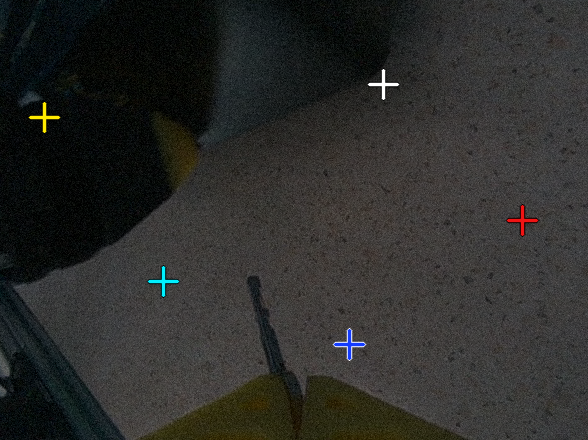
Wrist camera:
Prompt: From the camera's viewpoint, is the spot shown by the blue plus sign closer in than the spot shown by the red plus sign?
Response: no

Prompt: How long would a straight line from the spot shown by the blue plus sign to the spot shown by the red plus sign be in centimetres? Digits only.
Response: 10.5

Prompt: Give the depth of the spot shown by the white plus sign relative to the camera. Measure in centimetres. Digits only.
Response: 24.7

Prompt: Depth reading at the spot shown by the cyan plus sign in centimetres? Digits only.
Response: 37.9

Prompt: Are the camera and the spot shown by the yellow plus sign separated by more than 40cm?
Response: no

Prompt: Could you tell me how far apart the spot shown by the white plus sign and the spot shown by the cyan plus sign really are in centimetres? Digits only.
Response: 22.8

